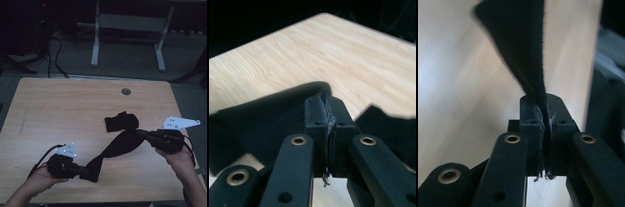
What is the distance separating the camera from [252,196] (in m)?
0.05

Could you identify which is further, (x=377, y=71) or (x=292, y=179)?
(x=377, y=71)

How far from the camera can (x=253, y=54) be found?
0.53m

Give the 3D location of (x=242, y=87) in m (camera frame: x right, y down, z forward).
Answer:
(-0.166, -0.038, 0.433)

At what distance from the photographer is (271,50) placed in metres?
0.54

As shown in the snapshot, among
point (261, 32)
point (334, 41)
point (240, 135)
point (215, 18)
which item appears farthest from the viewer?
point (261, 32)

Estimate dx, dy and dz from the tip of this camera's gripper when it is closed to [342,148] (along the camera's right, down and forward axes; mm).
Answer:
(9, 10, -34)

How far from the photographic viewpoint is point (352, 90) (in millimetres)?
399

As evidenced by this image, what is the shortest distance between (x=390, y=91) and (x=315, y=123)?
34.5 cm

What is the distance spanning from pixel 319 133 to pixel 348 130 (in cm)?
1.2

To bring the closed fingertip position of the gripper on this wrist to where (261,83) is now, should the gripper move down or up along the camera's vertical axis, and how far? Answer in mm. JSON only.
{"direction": "up", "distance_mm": 57}

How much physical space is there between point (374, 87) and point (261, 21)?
1.07 m

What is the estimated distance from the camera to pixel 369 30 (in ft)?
1.90

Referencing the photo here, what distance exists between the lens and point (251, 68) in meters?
0.48

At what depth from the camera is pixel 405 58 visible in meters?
0.46

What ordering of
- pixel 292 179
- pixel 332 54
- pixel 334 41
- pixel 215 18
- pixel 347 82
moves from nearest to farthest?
1. pixel 292 179
2. pixel 347 82
3. pixel 332 54
4. pixel 334 41
5. pixel 215 18

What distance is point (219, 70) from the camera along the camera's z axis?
490mm

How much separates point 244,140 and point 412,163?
0.27 meters

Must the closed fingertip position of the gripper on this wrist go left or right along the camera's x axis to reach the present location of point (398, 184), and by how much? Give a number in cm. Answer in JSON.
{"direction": "right", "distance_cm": 2.0}

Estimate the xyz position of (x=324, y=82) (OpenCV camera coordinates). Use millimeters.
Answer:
(26, -47, 422)

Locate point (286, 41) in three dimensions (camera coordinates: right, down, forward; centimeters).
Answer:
(-8.1, -19.2, 57.2)

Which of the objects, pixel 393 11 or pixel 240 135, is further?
pixel 393 11

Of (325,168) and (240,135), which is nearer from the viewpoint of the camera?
(325,168)

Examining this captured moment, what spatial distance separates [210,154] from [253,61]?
293 mm

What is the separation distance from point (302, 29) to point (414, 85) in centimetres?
39.2

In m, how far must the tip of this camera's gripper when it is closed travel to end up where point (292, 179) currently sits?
0.06

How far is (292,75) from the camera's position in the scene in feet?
1.48
